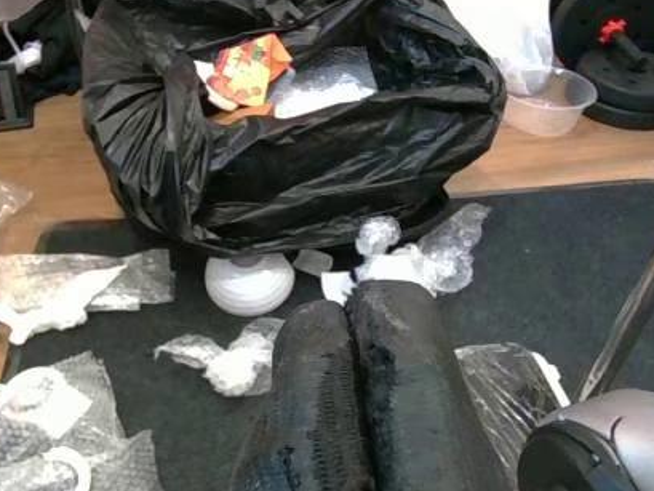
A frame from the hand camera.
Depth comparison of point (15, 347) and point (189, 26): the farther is point (189, 26).
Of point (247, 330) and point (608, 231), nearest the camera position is point (247, 330).
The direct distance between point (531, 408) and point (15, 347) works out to 0.539 metres.
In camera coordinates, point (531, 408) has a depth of 0.603 metres.
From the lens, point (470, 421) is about 0.071 metres away.
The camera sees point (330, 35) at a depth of 0.894 metres.
